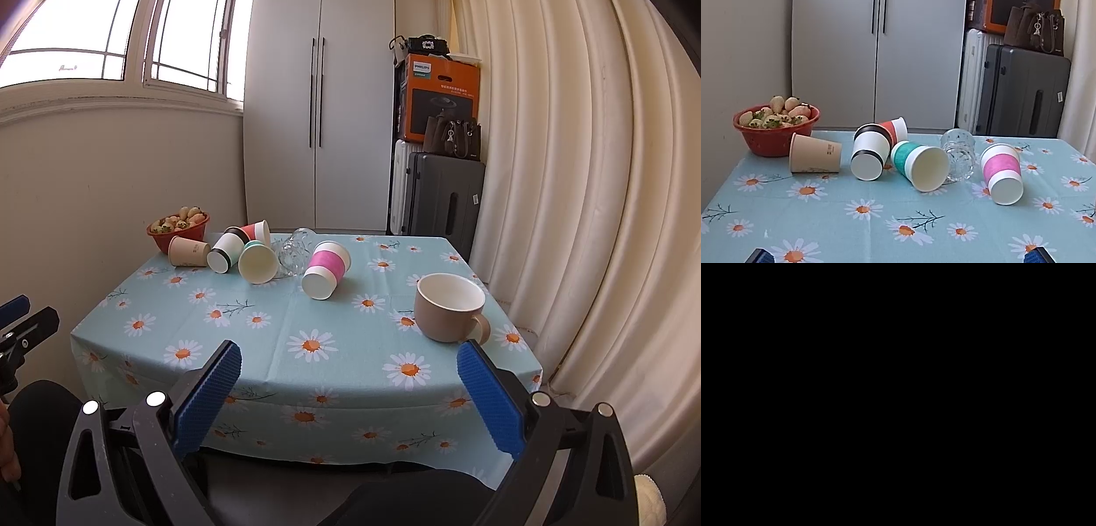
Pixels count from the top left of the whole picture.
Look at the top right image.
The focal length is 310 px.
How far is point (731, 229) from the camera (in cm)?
37.0
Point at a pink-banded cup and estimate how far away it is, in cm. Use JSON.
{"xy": [1001, 174], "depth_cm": 46.1}
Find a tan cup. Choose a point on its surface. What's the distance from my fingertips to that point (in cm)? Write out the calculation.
Where the fingertips would meet: pixel (901, 246), depth ~ 13.1 cm
Tan cup: pixel (814, 154), depth ~ 50.4 cm
Forward = object depth - fingertip depth = 50.4 - 13.1 = 37.3 cm
Right of the fingertips ~ -14.6 cm
Down from the fingertips ~ -5.5 cm
Straight-line distance = sqrt(forward**2 + right**2 + down**2) = sqrt(37.3**2 + (-14.6)**2 + (-5.5)**2) = 40.4 cm
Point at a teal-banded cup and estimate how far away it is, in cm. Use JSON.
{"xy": [919, 165], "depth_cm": 48.2}
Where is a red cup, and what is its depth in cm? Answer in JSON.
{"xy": [894, 128], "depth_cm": 59.6}
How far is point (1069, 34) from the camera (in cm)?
131.6
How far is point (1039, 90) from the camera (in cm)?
134.0
